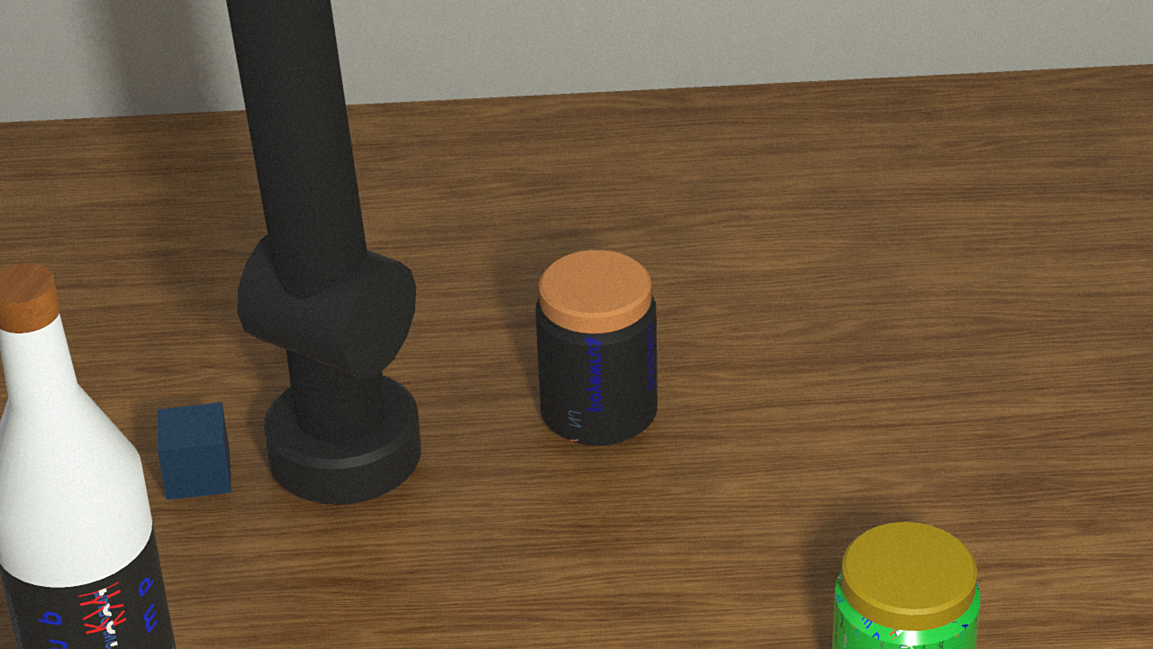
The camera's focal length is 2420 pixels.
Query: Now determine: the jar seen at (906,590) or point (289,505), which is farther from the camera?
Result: Point (289,505).
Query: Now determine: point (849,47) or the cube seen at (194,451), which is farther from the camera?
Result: Point (849,47).
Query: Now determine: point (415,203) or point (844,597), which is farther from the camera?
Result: Point (415,203).
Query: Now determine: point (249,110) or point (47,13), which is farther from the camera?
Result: Point (47,13).
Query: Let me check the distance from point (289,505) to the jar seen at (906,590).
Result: 0.39 meters.
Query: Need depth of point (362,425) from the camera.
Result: 1.40 meters.
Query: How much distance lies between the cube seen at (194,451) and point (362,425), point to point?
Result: 0.10 meters.
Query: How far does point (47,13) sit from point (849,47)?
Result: 0.57 meters.
